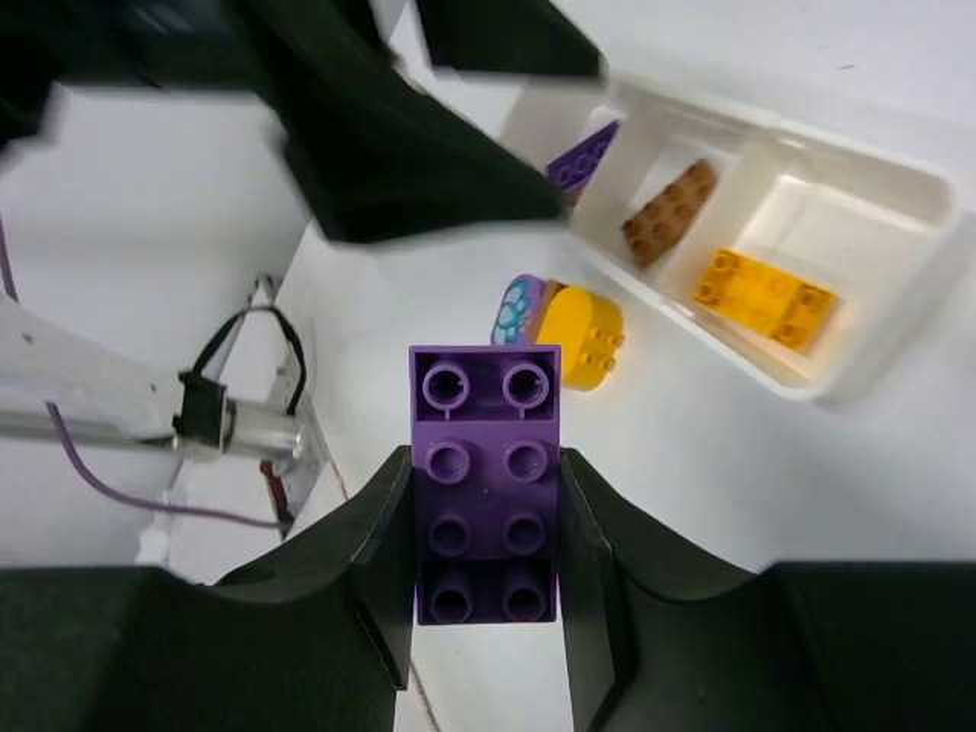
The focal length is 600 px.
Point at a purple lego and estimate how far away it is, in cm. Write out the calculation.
Position in the image: (485, 400)
Endpoints: (484, 346), (484, 621)
Span in the image = 621 − 346 = 275 px
Real span ≈ 5.9 cm
Distance from the camera = focal length × real span ÷ span in the image = 600 × 5.9 ÷ 275 = 12.9 cm
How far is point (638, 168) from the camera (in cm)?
37.7
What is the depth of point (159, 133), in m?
0.767
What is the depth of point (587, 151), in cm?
40.3
